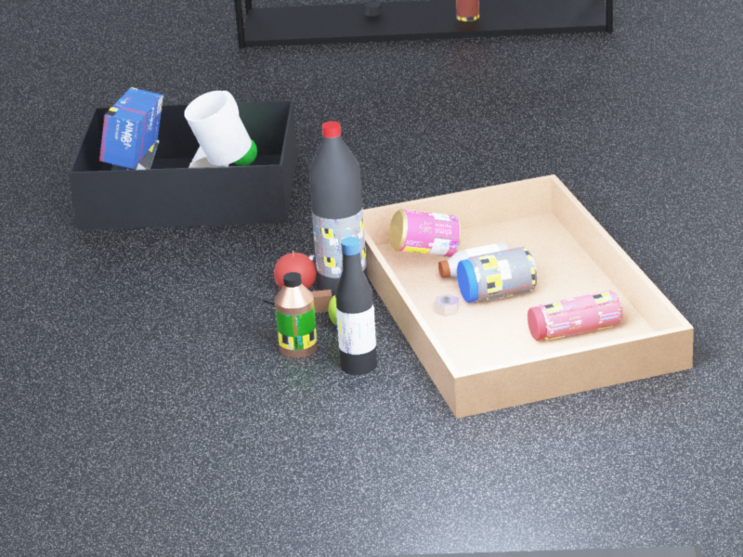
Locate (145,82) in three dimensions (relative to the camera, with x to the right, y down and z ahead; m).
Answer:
(-0.503, -0.437, 4.167)

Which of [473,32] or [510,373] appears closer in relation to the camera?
[510,373]

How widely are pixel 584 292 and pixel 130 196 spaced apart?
88.6 centimetres

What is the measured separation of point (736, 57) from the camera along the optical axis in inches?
161.61

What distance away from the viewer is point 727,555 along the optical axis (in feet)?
8.477

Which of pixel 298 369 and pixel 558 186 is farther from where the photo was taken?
pixel 558 186

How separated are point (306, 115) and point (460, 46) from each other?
1.566 ft

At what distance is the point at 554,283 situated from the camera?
10.718 feet

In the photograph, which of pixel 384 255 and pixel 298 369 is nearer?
pixel 298 369

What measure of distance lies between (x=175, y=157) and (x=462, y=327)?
0.912m

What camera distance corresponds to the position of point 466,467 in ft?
9.194

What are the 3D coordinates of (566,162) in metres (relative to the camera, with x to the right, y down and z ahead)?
(0.383, -0.228, 3.691)

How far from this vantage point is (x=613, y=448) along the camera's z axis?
2823 millimetres

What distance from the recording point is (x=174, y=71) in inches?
165.91

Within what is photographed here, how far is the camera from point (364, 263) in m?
3.269

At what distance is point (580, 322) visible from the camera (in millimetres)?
3080

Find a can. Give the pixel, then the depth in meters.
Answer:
[424, 233], 3.247 meters

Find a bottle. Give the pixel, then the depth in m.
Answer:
[334, 205], 3.182 m

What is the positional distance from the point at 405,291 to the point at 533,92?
1.010 meters
